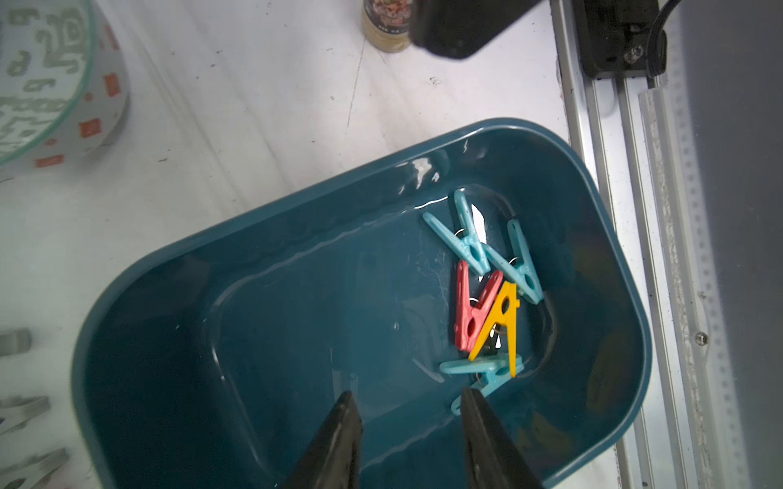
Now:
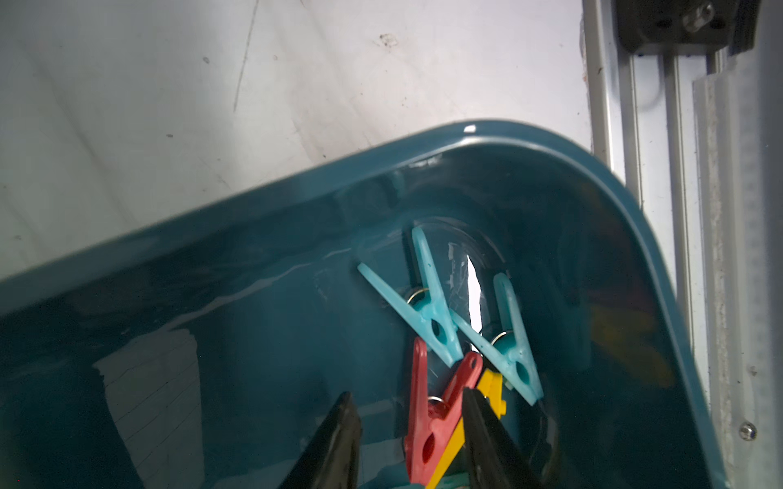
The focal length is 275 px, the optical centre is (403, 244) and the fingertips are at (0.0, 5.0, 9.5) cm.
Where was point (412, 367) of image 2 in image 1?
[458, 278]
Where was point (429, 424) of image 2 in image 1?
[470, 311]
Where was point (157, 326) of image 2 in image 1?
[310, 247]
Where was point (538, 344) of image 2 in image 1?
[538, 264]
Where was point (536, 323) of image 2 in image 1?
[538, 254]
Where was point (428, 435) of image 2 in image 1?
[470, 318]
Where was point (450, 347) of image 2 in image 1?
[481, 263]
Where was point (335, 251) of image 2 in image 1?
[407, 205]
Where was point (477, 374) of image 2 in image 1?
[499, 281]
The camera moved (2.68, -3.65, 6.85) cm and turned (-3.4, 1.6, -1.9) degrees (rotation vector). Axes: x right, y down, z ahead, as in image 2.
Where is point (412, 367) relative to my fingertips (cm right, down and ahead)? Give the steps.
In image 1: (458, 278)
Lens distortion: small
Without the rotation = (458, 278) rotated by (3.4, -1.6, 1.9) degrees = (449, 263)
Shift in y = 263 - 367 = -104 px
Pixels from centre = 263 - 244 = 19 px
Depth = (focal length × move down - pixels from centre × move ahead) / shift = (275 × (-3.65) - 19 × 6.85) / (-104) = (-1003.75 - 130.15) / (-104) = -1133.9 / (-104) = 10.9 cm
Right of the camera ≈ 0.4 cm
Down from the camera ≈ 4.6 cm
Offset = (right, down, depth) - fingertips = (0.4, 4.6, 10.9) - (0.0, 5.0, 9.5) = (0.4, -0.4, 1.4) cm
Between the fingers? maybe
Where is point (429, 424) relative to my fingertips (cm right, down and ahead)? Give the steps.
In image 1: (470, 311)
Lens distortion: small
Without the rotation = (470, 311) rotated by (3.4, -1.6, 1.9) degrees = (459, 296)
Shift in y = 296 - 424 = -128 px
Pixels from centre = 296 - 244 = 52 px
Depth = (focal length × move down - pixels from centre × move ahead) / shift = (275 × (-3.65) - 52 × 6.85) / (-128) = (-1003.75 - 356.2) / (-128) = -1359.95 / (-128) = 10.6 cm
Right of the camera ≈ 1.0 cm
Down from the camera ≈ 6.5 cm
Offset = (right, down, depth) - fingertips = (1.0, 6.5, 10.6) - (0.0, 5.0, 9.5) = (1.0, 1.5, 1.1) cm
Between the fingers? maybe
